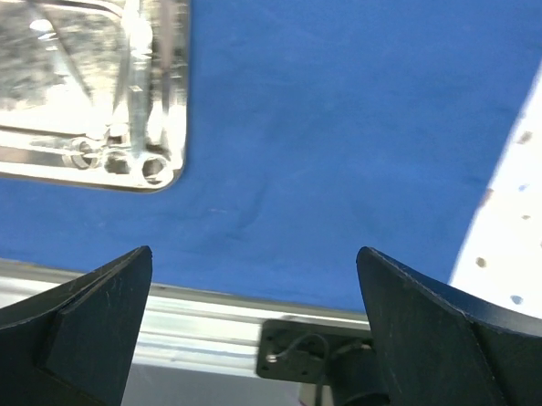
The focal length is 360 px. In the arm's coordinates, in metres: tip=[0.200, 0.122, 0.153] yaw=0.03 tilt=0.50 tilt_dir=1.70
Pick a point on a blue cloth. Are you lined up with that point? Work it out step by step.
Blue cloth: at (354, 111)
Spot straight below the gripper: (266, 169)
Offset right in the picture ≈ 0.063 m
Offset up in the picture ≈ 0.044 m
Picture right, in the arm's axes = (cos(yaw), sin(yaw)) = (cos(0.03), sin(0.03)) = (1.000, 0.030)
Picture up, in the arm's axes = (-sin(yaw), cos(yaw)) = (-0.030, 1.000)
Move = offset right × picture right + offset up × picture up = 0.063 × (1.000, 0.030) + 0.044 × (-0.030, 1.000) = (0.062, 0.046) m
New position = tip + move = (0.200, 0.122) + (0.062, 0.046) = (0.262, 0.168) m
Length of the move = √(0.062² + 0.046²) = 0.077 m
Lined up (within 0.02 m)? 0.077 ≥ 0.02, so no
